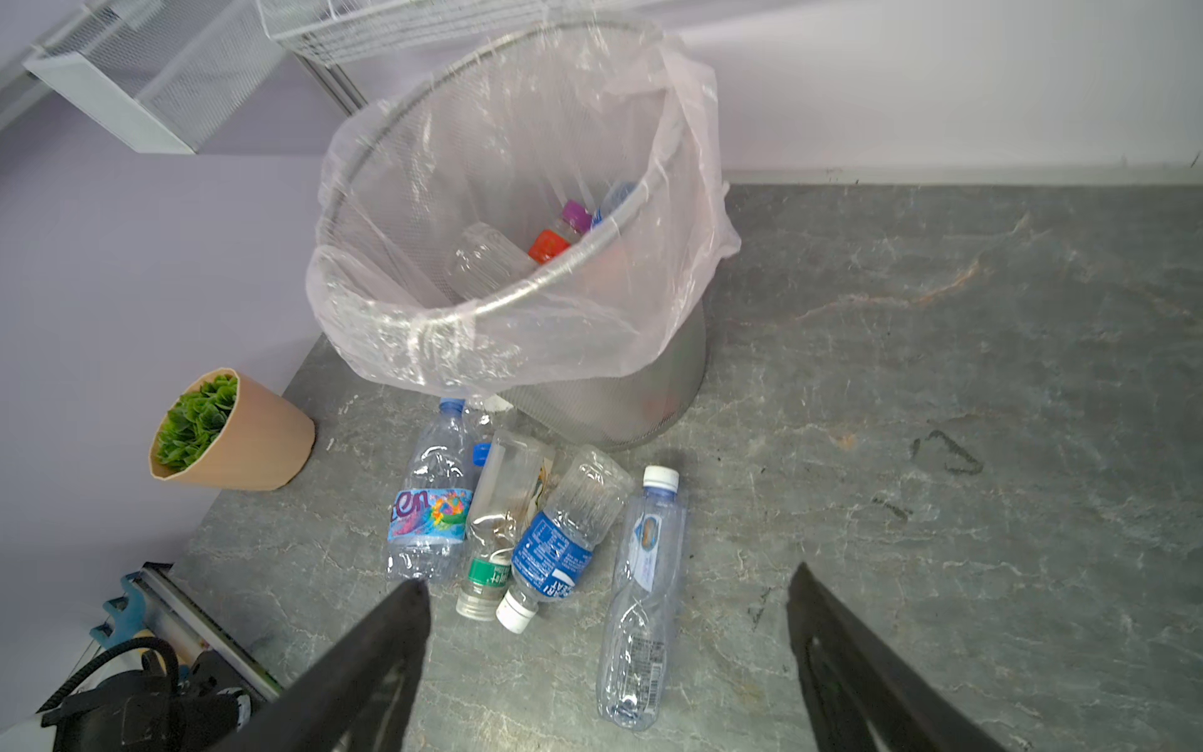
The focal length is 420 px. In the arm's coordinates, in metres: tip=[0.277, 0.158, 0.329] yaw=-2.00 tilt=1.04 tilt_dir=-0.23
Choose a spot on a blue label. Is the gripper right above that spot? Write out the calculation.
Blue label: pixel (549, 559)
Where the gripper would land: (725, 623)
Offset right in the picture ≈ -0.138 m
Offset up in the picture ≈ 0.046 m
Picture right, in the arm's axes = (cos(yaw), sin(yaw)) = (cos(-2.00), sin(-2.00)) = (-0.416, -0.909)
Picture up, in the arm's axes = (-sin(yaw), cos(yaw)) = (0.909, -0.416)
Move = offset right × picture right + offset up × picture up = -0.138 × (-0.416, -0.909) + 0.046 × (0.909, -0.416) = (0.099, 0.106) m
New position = tip + move = (0.277, 0.158) + (0.099, 0.106) = (0.376, 0.264) m
Length of the move = √(0.099² + 0.106²) = 0.145 m
Lined up (within 0.02 m)? 0.145 ≥ 0.02, so no
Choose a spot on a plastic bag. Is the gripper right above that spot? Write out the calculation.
Plastic bag: pixel (583, 105)
Where the gripper would land: (725, 623)
Offset right in the picture ≈ -0.042 m
Offset up in the picture ≈ 0.334 m
Picture right, in the arm's axes = (cos(yaw), sin(yaw)) = (cos(-2.00), sin(-2.00)) = (-0.416, -0.909)
Picture up, in the arm's axes = (-sin(yaw), cos(yaw)) = (0.909, -0.416)
Move = offset right × picture right + offset up × picture up = -0.042 × (-0.416, -0.909) + 0.334 × (0.909, -0.416) = (0.321, -0.101) m
New position = tip + move = (0.277, 0.158) + (0.321, -0.101) = (0.598, 0.057) m
Length of the move = √(0.321² + (-0.101)²) = 0.337 m
Lined up (within 0.02 m)? 0.337 ≥ 0.02, so no
